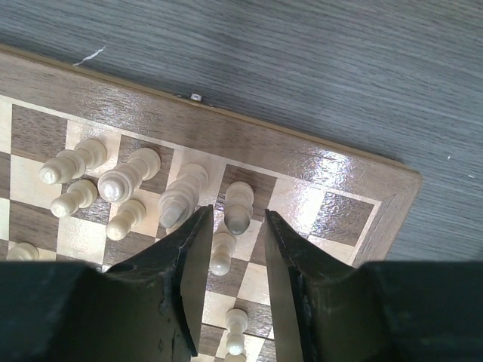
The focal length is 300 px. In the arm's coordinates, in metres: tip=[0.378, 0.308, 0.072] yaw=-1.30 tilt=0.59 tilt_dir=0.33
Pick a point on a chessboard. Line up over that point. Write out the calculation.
Chessboard: pixel (346, 197)
Where the gripper would land: (237, 216)
Error right in the picture ≈ 0.063 m
Error up in the picture ≈ 0.000 m
Picture right, in the arm's axes = (cos(yaw), sin(yaw)) = (cos(-1.30), sin(-1.30)) = (0.267, -0.964)
Picture up, in the arm's axes = (-sin(yaw), cos(yaw)) = (0.964, 0.267)
Move = error right * picture right + error up * picture up = 0.063 * (0.267, -0.964) + 0.000 * (0.964, 0.267) = (0.017, -0.061) m
Target = tip + move = (0.378, 0.308) + (0.017, -0.061) = (0.395, 0.247) m
Distance to move = sqrt(0.017^2 + (-0.061)^2) = 0.063 m
Lined up before the move (within 0.02 m)? 0.063 >= 0.02, so no
